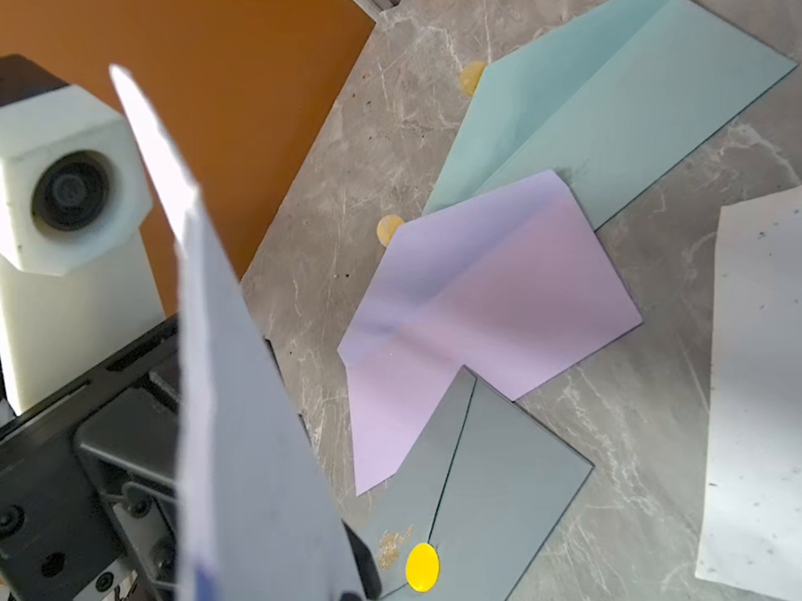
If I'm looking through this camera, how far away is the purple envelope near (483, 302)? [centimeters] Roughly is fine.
39
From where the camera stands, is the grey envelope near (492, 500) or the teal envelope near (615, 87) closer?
grey envelope
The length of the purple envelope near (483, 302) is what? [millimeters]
220
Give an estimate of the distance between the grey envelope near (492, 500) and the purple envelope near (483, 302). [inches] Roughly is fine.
5
